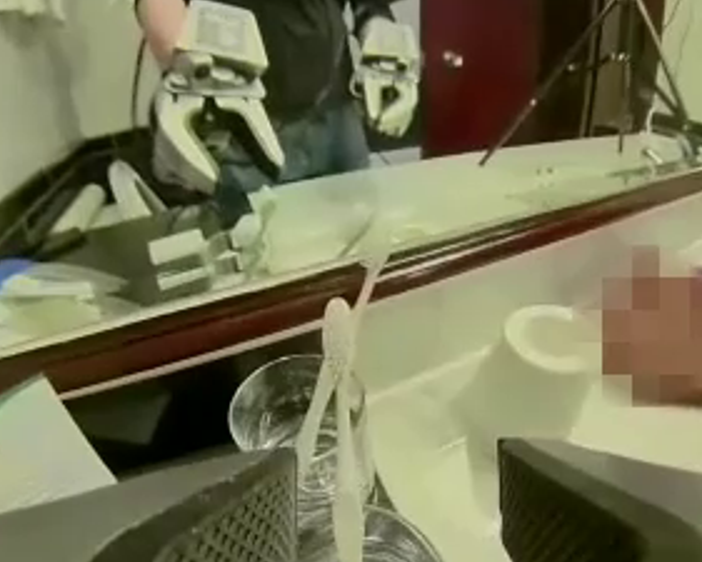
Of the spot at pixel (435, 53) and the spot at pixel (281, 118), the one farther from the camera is the spot at pixel (435, 53).
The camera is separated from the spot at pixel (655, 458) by 22.9 centimetres.
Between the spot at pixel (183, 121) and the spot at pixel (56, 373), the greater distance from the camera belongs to the spot at pixel (183, 121).
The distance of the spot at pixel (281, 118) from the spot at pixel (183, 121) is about 52.6 centimetres.
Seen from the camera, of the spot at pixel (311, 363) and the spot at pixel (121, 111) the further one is the spot at pixel (121, 111).
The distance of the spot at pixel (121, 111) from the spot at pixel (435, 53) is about 130.9 centimetres.
